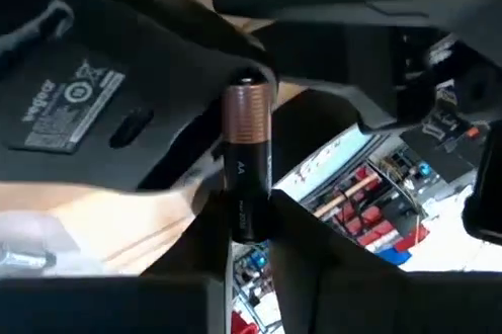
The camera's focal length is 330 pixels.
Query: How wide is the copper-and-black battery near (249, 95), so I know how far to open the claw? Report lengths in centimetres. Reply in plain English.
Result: The breadth of the copper-and-black battery near (249, 95) is about 1.3 cm.
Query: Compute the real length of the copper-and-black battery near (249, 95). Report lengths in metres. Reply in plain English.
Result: Tip to tip, the copper-and-black battery near (249, 95) measures about 0.049 m.
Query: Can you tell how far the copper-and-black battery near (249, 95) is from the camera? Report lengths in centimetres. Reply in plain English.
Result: The distance from the camera to the copper-and-black battery near (249, 95) is 8.7 cm.
